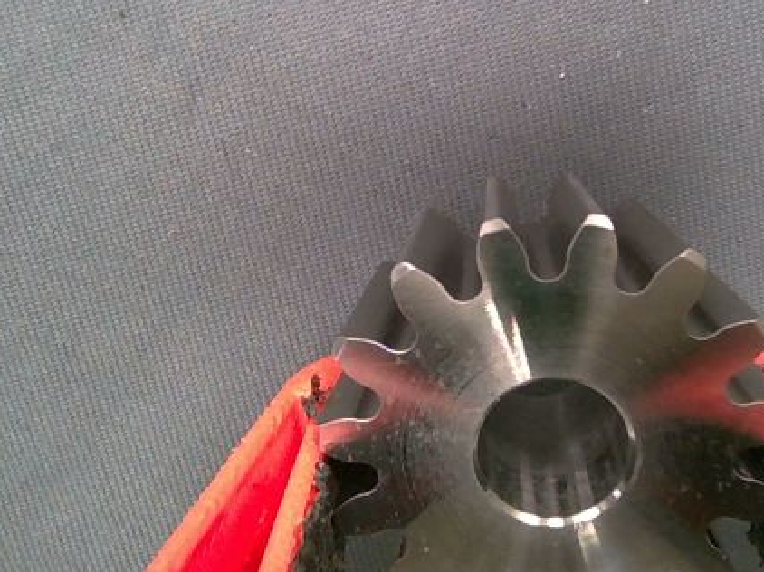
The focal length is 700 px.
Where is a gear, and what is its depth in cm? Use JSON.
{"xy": [563, 375], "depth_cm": 6.9}
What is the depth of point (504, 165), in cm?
11.3
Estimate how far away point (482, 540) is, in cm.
7.2
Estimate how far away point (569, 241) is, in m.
0.068
